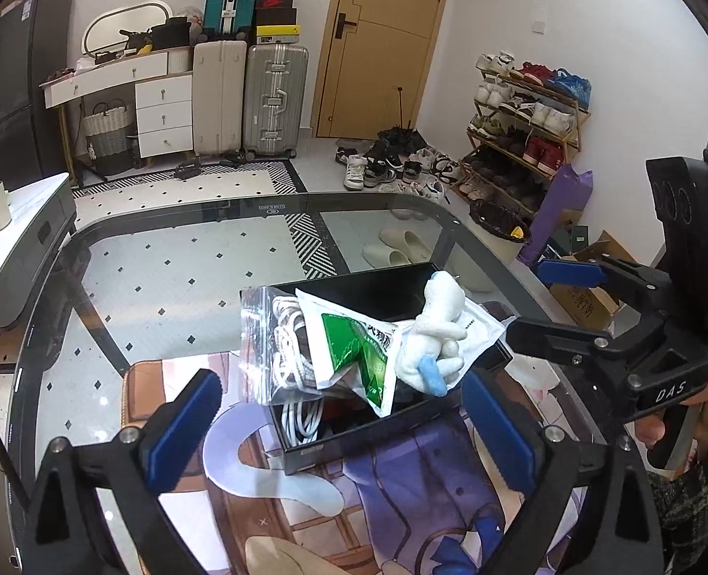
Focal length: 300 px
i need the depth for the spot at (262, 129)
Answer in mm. Estimated at 1496 mm.
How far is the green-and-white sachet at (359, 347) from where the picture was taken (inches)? Somewhere near 6.0 in.
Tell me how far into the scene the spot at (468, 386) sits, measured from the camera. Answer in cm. I'd say 10.4 cm.
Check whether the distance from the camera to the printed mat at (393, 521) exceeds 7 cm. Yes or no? yes
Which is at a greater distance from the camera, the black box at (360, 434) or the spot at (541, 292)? The spot at (541, 292) is the farther one.
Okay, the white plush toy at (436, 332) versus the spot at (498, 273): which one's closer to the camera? The white plush toy at (436, 332), it seems.
